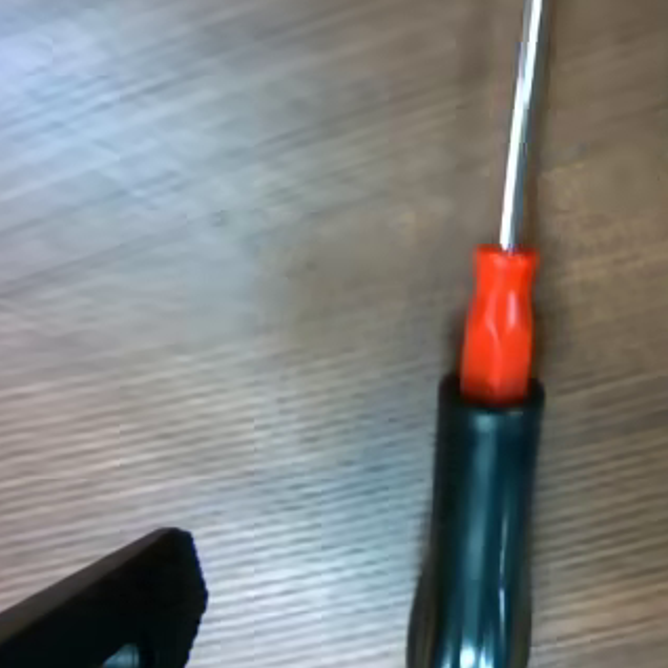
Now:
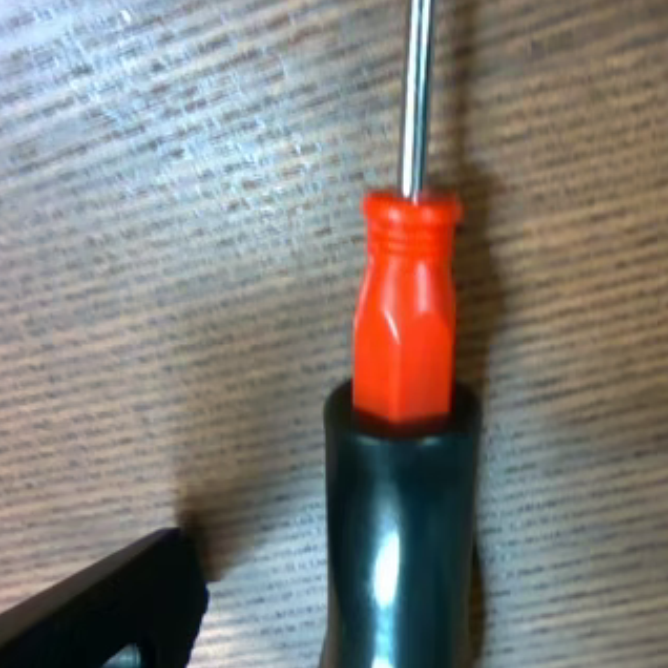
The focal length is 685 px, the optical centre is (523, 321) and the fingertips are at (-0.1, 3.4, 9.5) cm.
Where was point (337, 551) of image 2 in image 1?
[444, 490]
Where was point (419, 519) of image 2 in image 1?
[502, 471]
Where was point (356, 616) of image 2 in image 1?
[454, 541]
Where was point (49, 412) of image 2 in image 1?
[211, 405]
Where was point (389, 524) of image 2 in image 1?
[484, 468]
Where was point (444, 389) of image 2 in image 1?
[524, 381]
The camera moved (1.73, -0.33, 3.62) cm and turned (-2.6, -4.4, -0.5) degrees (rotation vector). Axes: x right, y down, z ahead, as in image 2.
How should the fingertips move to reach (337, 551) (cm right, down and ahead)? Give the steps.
Same point in image 1: (444, 490)
Lens distortion: small
Corrected for the turn = (444, 490) rotated by (2.6, 4.4, 0.5) degrees = (496, 456)
Shift in x = 496 - 337 = 159 px
Pixels from centre = 496 - 523 = -27 px
Depth = (focal length * move right - pixels from centre * move ahead) / shift = (685 * 1.73 - (-27) * 3.62) / 159 = (1185.05 - (-97.74)) / 159 = 1282.79 / 159 = 8.1 cm
Right of the camera = (x - centre x) * depth / focal length = (337 - 523) * 8.1 / 685 = -2.2 cm
Down from the camera = (y - centre y) * depth / focal length = (551 - 321) * 8.1 / 685 = 2.7 cm
From the fingertips = (right, down, depth) - fingertips = (-2.2, 2.7, 8.1) - (-0.1, 3.4, 9.5) = (-2.1, -0.7, -1.4) cm
Between the fingers? maybe
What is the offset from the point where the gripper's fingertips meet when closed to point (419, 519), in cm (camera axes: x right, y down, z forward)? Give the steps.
Same point in image 1: (502, 471)
Lens distortion: small
Corrected for the turn = (502, 471) rotated by (2.6, 4.4, 0.5) degrees = (553, 439)
Shift in x = 553 - 419 = 134 px
Pixels from centre = 553 - 523 = 30 px
Depth = (focal length * move right - pixels from centre * move ahead) / shift = (685 * 1.73 - 30 * 3.62) / 134 = (1185.05 - 108.6) / 134 = 1076.45 / 134 = 8.0 cm
Right of the camera = (x - centre x) * depth / focal length = (419 - 523) * 8.0 / 685 = -1.2 cm
Down from the camera = (y - centre y) * depth / focal length = (519 - 321) * 8.0 / 685 = 2.3 cm
From the fingertips = (right, down, depth) - fingertips = (-1.2, 2.3, 8.0) - (-0.1, 3.4, 9.5) = (-1.1, -1.1, -1.5) cm
Between the fingers? maybe
